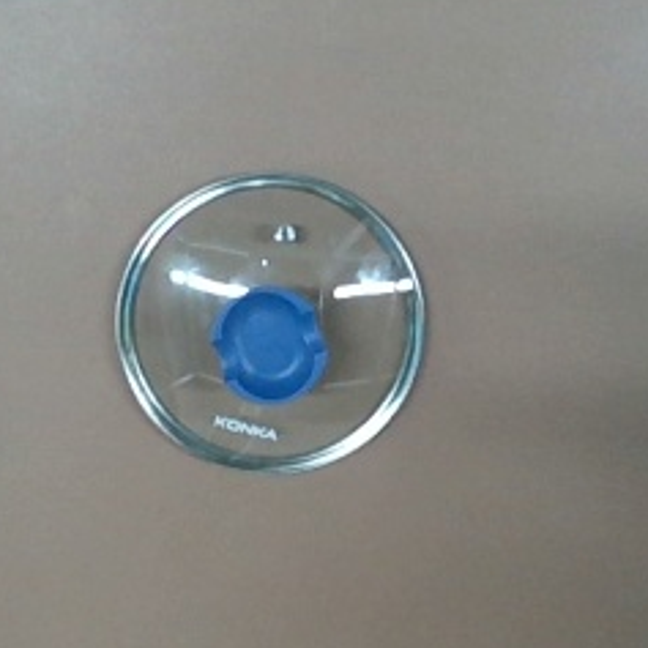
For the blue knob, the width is 0.052 metres.
